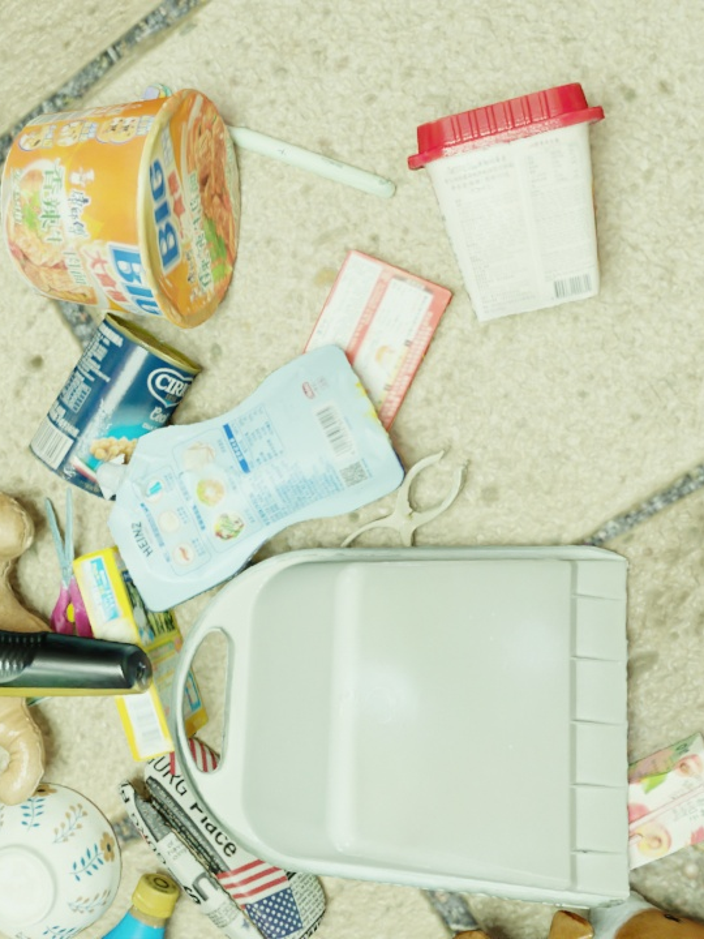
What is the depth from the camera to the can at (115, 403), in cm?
82.2
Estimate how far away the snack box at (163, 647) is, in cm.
81.6
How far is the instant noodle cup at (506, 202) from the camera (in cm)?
74.3
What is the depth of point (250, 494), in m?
0.758
